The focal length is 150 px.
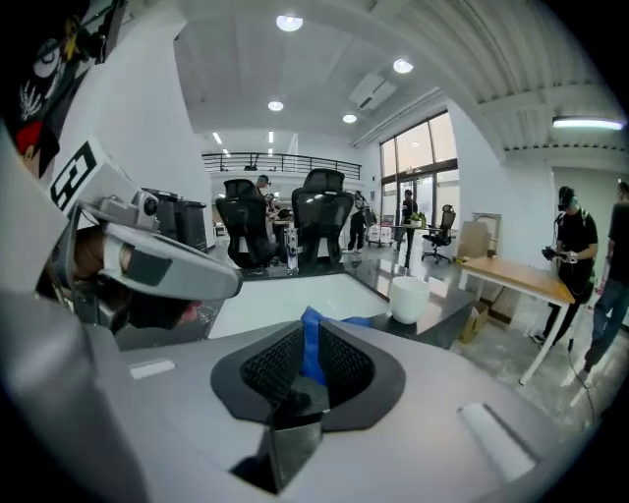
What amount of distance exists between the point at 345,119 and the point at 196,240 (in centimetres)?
626.3

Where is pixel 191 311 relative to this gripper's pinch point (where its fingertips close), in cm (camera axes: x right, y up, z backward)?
(-11.2, -0.8, -0.6)

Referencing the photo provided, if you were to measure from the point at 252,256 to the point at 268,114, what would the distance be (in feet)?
18.84

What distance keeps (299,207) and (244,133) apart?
581.3 cm

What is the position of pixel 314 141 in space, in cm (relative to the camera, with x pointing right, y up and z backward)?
(3.1, 430.3, -519.4)

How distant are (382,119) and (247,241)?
237.87 inches

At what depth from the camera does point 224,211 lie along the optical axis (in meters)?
1.21

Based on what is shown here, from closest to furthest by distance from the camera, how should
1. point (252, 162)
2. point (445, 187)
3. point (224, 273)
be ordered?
point (224, 273)
point (445, 187)
point (252, 162)

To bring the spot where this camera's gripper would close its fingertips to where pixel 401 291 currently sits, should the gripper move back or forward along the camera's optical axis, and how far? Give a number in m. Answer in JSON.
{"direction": "forward", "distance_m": 0.148}

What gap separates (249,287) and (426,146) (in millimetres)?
6037

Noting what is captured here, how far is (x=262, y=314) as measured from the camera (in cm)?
34.8

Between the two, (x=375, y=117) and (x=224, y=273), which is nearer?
(x=224, y=273)

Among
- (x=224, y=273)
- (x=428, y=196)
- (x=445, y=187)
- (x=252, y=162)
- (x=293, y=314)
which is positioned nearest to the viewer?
(x=224, y=273)

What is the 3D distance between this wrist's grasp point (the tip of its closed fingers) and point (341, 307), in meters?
0.30

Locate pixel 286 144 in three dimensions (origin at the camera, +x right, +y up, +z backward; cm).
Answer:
(-107.9, 406.5, -503.5)

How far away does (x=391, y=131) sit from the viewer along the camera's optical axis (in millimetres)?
4328

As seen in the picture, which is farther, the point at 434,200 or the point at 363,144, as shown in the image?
the point at 363,144

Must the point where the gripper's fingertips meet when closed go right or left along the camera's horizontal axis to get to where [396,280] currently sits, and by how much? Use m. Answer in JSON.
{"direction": "right", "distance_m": 0.184}

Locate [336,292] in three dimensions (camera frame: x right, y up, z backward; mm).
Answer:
(71, -138, -460)

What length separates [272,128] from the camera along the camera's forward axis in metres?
4.50

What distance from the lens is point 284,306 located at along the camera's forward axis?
0.39m

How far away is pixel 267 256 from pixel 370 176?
20.024 feet

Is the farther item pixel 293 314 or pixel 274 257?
pixel 274 257

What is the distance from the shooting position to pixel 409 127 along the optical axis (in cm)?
382.6

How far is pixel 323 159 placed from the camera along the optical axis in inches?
215.45

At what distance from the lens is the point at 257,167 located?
507.9 centimetres

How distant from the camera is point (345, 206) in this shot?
1.12 m
